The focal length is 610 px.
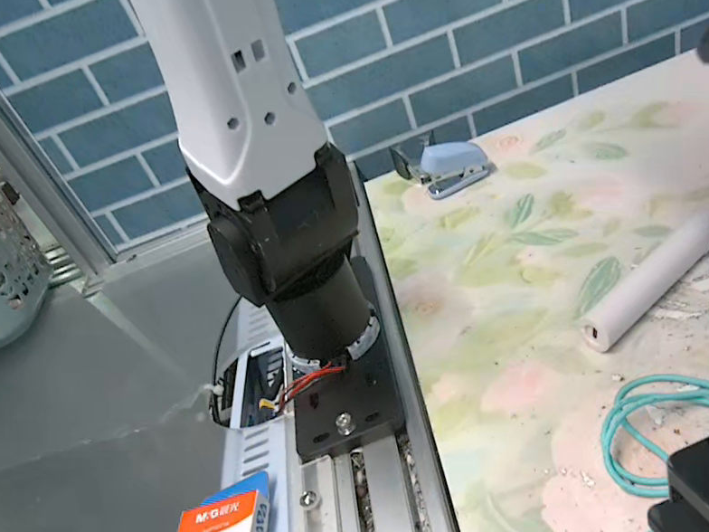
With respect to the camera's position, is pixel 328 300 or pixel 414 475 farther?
pixel 328 300

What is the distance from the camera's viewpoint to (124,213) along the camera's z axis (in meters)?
0.738

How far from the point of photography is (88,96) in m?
0.685

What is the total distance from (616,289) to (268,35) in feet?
0.786

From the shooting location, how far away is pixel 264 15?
0.319 metres

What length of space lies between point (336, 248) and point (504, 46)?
396 millimetres

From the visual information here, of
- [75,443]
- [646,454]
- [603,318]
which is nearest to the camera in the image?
[646,454]

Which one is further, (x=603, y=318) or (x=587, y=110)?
(x=587, y=110)

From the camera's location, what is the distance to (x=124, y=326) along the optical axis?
617 millimetres

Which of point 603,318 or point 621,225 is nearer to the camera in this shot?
point 603,318

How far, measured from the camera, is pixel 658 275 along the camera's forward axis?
375 millimetres

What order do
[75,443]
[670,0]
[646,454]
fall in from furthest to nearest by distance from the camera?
[670,0] → [75,443] → [646,454]

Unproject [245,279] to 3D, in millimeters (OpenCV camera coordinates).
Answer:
(-63, 11, 397)

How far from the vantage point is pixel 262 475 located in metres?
0.377

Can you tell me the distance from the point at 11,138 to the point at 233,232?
1.328 feet

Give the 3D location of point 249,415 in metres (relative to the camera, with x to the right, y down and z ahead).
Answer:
(-0.072, 0.101, 0.441)

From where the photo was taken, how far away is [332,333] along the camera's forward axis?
1.376 feet

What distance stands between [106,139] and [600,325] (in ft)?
1.786

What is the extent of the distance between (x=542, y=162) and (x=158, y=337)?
0.379 meters

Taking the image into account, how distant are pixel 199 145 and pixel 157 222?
41.5cm

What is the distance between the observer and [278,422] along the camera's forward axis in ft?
1.388

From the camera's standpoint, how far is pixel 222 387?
48.0 cm

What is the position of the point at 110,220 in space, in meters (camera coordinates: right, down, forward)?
(-0.256, -0.037, 0.740)
